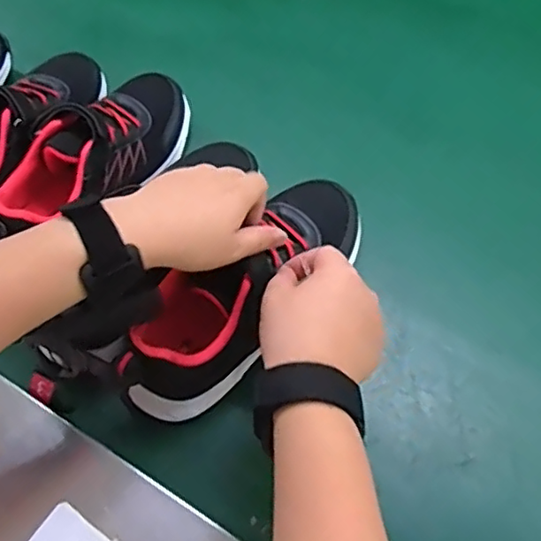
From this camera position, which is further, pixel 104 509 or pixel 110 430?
pixel 104 509

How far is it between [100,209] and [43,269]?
46mm

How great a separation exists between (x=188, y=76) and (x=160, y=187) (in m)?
0.394

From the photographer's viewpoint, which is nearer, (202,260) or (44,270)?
(44,270)

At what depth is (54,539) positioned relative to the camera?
37.1 centimetres

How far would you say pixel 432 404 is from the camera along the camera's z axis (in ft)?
1.584

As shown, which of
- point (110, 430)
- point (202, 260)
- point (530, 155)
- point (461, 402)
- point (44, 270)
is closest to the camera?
point (44, 270)

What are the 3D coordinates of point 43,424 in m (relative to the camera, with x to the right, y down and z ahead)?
(-0.203, 0.137, 0.537)

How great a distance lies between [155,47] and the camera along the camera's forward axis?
0.724 meters

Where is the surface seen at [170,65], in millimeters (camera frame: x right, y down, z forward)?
(-124, -253, 720)

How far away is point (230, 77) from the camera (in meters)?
0.737

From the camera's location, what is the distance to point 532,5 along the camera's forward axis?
0.766 m

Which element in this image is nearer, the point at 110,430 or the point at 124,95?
the point at 110,430

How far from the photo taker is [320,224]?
0.506m

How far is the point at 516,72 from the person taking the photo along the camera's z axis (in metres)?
0.761

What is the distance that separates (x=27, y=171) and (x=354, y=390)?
1.060 feet

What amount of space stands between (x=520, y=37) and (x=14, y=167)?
0.620m

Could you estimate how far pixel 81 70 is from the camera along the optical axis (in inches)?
22.34

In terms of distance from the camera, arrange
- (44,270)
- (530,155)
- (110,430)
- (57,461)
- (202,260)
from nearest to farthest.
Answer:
(44,270) < (202,260) < (110,430) < (57,461) < (530,155)

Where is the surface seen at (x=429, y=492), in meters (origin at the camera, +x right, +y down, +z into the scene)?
(0.104, 0.149, 0.452)

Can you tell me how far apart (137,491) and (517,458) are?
30.1 cm

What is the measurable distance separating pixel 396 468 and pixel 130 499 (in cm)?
23.0

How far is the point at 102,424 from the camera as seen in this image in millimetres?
440
